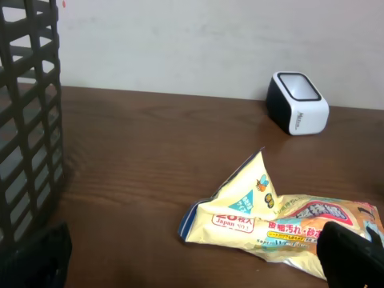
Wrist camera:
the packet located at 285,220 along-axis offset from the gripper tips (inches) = 4.8
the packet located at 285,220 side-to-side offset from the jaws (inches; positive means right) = 3.6
